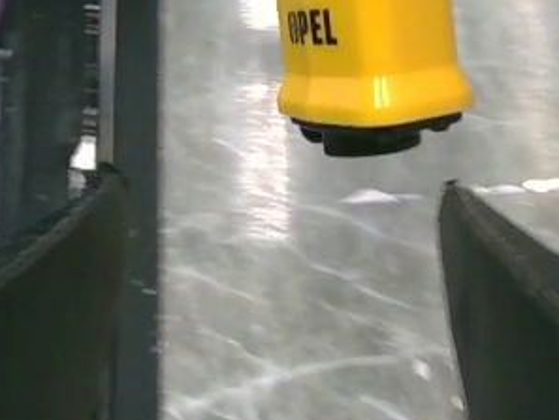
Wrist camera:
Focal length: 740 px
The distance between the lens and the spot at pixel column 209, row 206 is 40.5 cm.
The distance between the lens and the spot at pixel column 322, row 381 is 38.1 cm.
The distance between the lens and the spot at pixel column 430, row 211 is 37.8 cm.
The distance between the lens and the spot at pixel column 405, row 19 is 14.0 cm.
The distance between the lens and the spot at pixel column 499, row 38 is 37.9 cm.
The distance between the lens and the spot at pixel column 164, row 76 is 42.1 cm.
